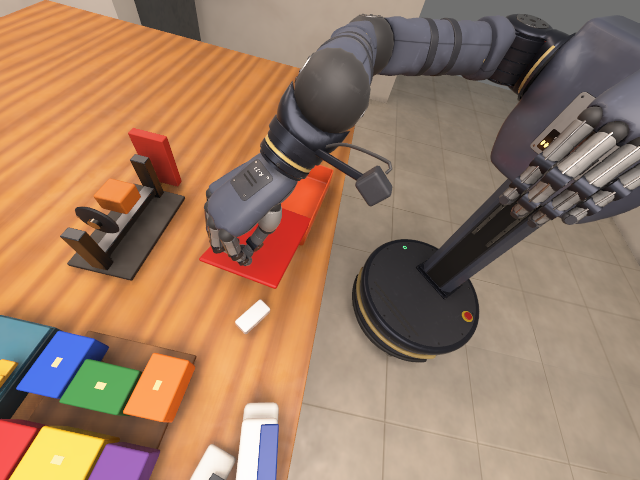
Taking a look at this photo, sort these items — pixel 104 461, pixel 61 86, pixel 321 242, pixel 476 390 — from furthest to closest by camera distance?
1. pixel 476 390
2. pixel 61 86
3. pixel 321 242
4. pixel 104 461

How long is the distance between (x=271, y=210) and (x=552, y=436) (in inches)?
65.02

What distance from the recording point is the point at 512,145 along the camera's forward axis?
596mm

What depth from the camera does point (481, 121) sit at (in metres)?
2.662

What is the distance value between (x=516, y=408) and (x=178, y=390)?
4.856ft

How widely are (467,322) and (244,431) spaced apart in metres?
1.065

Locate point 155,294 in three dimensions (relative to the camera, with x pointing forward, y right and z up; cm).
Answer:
(51.6, -30.7, -10.2)

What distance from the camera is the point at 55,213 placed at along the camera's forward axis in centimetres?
57.4

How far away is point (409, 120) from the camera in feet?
8.050

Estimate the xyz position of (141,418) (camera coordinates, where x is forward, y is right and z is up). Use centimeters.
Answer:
(40.1, -25.9, -25.9)

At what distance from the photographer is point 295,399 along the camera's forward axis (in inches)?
18.10

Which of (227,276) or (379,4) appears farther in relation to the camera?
(379,4)

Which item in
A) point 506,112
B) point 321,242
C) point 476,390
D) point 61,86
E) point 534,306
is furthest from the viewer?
point 506,112

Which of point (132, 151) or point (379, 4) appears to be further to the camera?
point (379, 4)

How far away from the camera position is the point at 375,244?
1.623m

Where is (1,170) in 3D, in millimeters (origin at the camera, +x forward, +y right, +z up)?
(609, -702, 153)

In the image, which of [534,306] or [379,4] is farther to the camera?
[379,4]

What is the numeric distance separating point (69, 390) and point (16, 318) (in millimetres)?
165

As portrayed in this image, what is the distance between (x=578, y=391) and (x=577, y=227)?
4.077 feet

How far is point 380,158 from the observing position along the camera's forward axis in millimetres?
240

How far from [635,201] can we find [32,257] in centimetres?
110.1

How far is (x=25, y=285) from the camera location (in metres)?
0.488

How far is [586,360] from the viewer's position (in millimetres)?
1432
